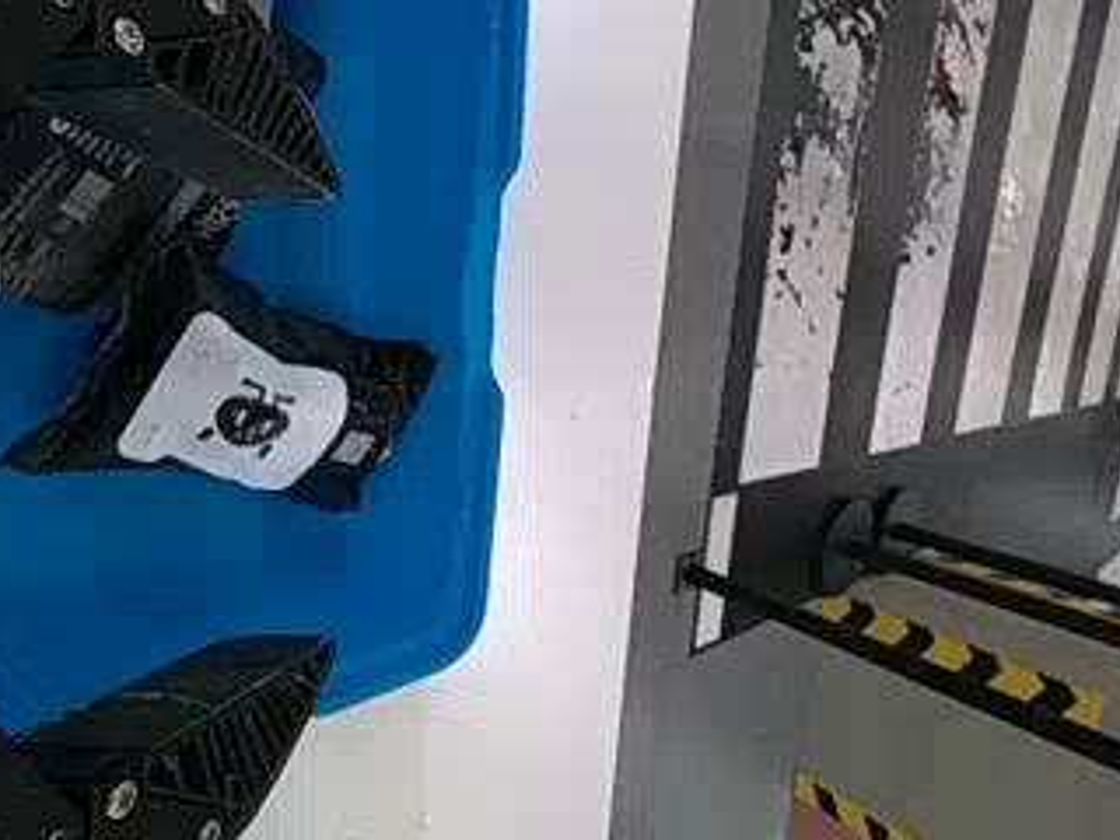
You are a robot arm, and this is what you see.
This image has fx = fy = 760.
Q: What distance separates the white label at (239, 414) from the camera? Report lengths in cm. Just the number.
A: 24.3
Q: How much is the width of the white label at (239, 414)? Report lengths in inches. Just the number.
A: 2.4
